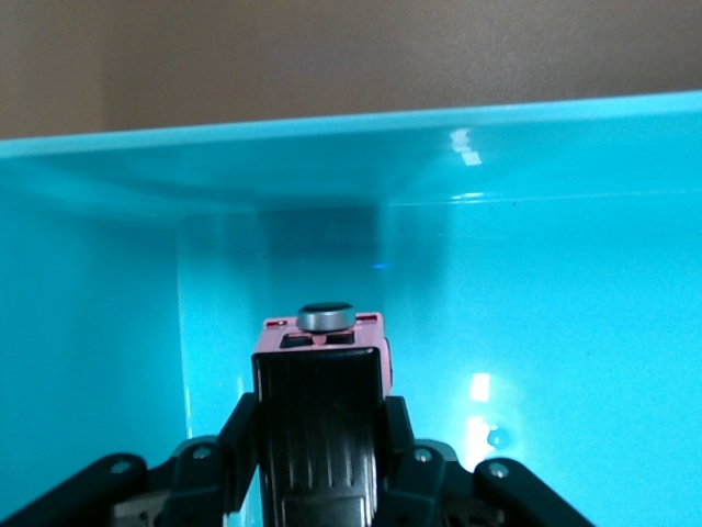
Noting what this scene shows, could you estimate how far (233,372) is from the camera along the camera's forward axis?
206 millimetres

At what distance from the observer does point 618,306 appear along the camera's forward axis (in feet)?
0.61

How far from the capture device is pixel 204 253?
204 millimetres

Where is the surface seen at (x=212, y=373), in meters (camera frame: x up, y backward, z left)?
(-0.053, -0.207, 0.069)

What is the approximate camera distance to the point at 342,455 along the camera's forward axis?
13.9 cm

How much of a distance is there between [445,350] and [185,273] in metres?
0.13

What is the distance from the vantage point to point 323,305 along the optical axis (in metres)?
0.16

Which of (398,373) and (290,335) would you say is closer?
(290,335)

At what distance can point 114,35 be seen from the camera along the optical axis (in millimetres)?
205

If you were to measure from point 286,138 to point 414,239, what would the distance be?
0.10m

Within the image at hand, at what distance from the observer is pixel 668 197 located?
0.599ft

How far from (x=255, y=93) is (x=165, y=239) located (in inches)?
3.16

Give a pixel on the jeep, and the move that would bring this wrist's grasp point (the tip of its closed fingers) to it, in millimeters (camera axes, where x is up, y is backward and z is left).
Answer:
[320, 379], offset (22, 25, 0)

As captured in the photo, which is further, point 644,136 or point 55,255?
point 55,255

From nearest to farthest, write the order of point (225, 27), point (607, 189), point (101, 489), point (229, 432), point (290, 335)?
1. point (101, 489)
2. point (229, 432)
3. point (290, 335)
4. point (607, 189)
5. point (225, 27)

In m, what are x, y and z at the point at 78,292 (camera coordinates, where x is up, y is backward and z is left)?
(-0.010, -0.147, 0.096)

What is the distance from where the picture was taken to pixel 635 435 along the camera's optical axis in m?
0.19

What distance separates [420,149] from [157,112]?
150 millimetres
